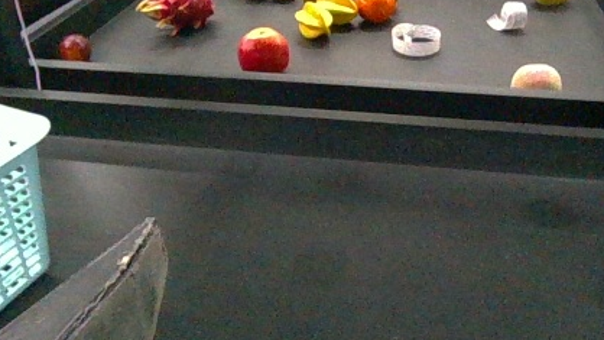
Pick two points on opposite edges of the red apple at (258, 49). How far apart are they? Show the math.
True size ≈ 9.0 cm
Opposite edges: (239, 49), (288, 49)
Size in the image = 288 - 239 = 49 px
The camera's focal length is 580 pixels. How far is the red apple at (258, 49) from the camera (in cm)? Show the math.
Distance from the camera = focal length * true size / size in the image = 580 * 9.0 / 49 = 106.5 cm
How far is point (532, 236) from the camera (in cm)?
70.0
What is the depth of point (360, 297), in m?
0.631
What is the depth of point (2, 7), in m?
0.905
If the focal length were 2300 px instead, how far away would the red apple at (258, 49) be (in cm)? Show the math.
Distance from the camera = focal length * true size / size in the image = 2300 * 9.0 / 49 = 422.4 cm
